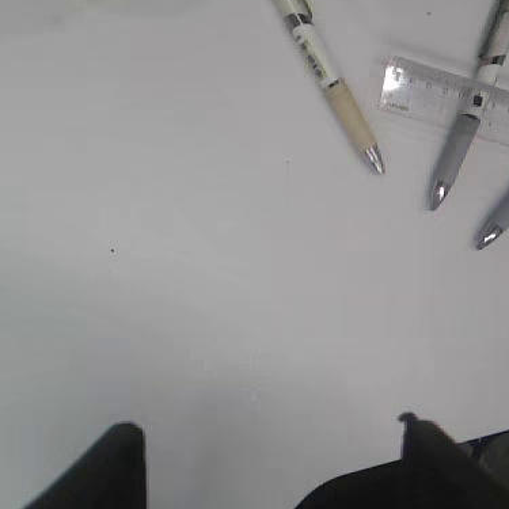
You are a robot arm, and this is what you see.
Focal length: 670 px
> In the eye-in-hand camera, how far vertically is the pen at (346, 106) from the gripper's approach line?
3.9 cm up
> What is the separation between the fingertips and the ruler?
30.3 cm
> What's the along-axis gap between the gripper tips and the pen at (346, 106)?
26.6 cm
